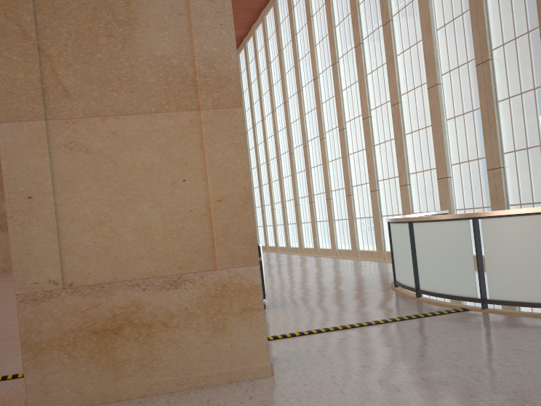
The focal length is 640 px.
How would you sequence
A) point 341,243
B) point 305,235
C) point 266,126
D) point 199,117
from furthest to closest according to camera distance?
point 266,126 → point 305,235 → point 341,243 → point 199,117

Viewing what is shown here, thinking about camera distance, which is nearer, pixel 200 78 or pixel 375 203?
pixel 200 78

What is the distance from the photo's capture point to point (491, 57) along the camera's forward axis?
21043mm

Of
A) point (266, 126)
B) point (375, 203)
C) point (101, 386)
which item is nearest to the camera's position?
point (101, 386)

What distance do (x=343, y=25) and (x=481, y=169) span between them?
13.8m

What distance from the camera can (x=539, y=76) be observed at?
19.0m

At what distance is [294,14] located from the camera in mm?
40494

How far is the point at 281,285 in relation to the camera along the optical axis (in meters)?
19.9

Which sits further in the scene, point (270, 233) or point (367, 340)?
point (270, 233)

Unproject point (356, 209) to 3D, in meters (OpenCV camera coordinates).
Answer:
(4.48, 0.37, 33.61)

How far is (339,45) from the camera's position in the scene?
33746 mm

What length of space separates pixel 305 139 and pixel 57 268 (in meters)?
33.2

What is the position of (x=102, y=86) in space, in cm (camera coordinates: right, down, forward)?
(-209, -144, 803)

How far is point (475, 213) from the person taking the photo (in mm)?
11535

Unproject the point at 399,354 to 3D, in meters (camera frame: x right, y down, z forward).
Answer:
(1.76, 2.07, 8.78)

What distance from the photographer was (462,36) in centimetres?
2266

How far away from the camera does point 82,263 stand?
7.85 meters

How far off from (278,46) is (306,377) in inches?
1505

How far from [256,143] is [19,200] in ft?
150

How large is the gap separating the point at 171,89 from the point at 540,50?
14246 mm

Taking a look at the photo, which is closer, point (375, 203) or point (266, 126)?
point (375, 203)

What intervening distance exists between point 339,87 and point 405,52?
7417 millimetres

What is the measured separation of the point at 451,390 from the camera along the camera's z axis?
22.5 ft
